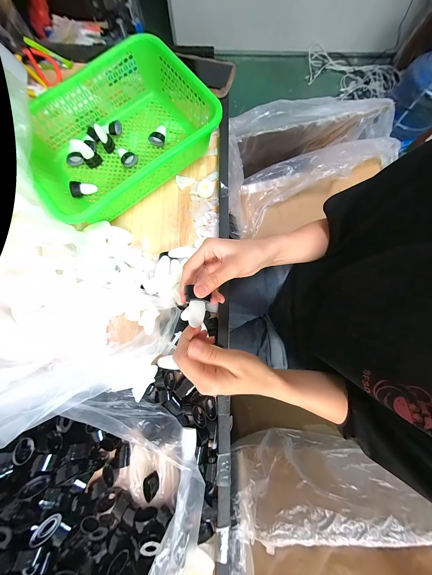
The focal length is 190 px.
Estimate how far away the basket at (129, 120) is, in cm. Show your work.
Edges: (38, 193), (199, 78)
Physical size: about 40.7 cm
Apparent size = sqrt((199 - 38)^2 + (193 - 78)^2) = 198 px
Distance = focal length * physical size / apparent size = 190 * 40.7 / 198 = 39.1 cm
